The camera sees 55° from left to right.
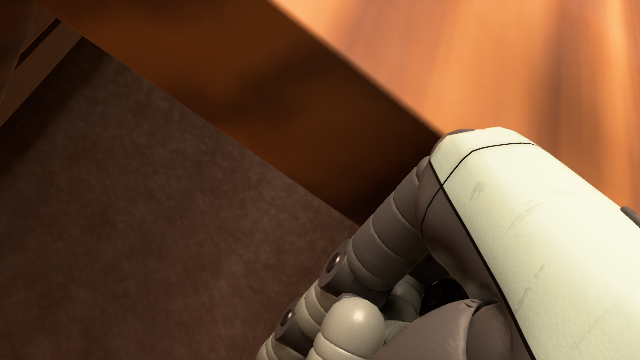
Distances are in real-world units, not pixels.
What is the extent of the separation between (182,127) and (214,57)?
3.260 feet

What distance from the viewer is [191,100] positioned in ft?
0.57

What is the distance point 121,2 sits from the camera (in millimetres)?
154

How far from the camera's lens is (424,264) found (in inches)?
6.79

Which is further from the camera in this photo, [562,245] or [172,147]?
[172,147]

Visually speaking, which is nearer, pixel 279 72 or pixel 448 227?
pixel 448 227

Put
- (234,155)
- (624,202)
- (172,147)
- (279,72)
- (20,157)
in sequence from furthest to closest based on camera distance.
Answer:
(234,155)
(172,147)
(20,157)
(624,202)
(279,72)

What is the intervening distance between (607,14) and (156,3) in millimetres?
215

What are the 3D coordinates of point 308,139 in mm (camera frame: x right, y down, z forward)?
(-3, -11, 173)

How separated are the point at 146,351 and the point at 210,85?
82.3cm

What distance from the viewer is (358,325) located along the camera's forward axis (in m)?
0.15

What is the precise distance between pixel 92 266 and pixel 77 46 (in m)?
0.41

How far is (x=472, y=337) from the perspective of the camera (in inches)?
3.81

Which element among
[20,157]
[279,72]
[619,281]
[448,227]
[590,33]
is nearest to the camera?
[619,281]

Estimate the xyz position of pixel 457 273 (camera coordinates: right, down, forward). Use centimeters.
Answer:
(2.6, 1.8, 11.7)

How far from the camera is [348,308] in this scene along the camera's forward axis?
0.490ft

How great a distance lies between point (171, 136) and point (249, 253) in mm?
254

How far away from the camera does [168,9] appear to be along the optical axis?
0.499 feet

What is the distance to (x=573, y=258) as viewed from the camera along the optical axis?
0.296 ft

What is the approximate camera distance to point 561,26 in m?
0.24

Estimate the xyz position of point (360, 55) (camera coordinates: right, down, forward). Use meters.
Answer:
(0.010, -0.031, 0.153)

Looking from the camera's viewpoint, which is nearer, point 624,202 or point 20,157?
point 624,202

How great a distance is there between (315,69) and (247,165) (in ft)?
3.38
